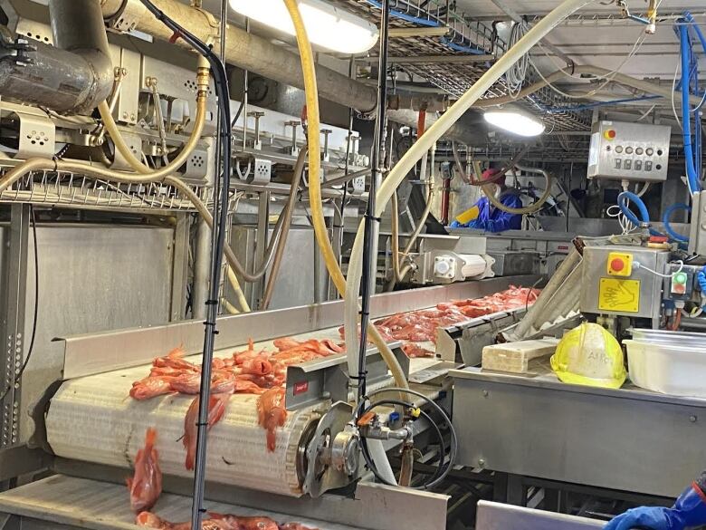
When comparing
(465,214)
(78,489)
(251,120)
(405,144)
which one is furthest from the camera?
(465,214)

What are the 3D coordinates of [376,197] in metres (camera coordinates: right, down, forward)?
(0.07, -0.19, 2.17)

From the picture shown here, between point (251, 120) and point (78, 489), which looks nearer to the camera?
point (78, 489)

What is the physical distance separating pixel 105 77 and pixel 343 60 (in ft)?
10.5

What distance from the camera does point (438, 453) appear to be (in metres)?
3.56

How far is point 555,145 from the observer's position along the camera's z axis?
344 inches

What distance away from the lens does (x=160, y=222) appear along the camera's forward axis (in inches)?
159

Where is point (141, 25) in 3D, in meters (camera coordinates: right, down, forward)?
(-0.82, -0.93, 3.00)

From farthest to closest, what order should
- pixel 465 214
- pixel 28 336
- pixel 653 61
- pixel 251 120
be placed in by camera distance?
1. pixel 465 214
2. pixel 653 61
3. pixel 251 120
4. pixel 28 336

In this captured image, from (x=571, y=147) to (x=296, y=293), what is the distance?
4531 millimetres

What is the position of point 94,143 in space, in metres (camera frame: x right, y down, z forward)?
(-1.05, -0.49, 3.13)

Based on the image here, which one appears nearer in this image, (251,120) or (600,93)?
(251,120)

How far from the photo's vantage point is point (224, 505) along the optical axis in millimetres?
2262

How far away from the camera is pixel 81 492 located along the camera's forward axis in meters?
2.28

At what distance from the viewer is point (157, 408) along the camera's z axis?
2258 millimetres

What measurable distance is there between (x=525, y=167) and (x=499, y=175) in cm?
149

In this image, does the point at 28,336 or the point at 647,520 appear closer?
the point at 647,520

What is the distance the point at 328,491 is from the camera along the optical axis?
225 centimetres

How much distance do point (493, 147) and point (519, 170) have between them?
1.41 metres

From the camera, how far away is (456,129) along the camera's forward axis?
6.14 metres

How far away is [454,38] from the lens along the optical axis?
417cm

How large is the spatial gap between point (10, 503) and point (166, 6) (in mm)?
1945

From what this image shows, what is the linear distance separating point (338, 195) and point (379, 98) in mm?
3161
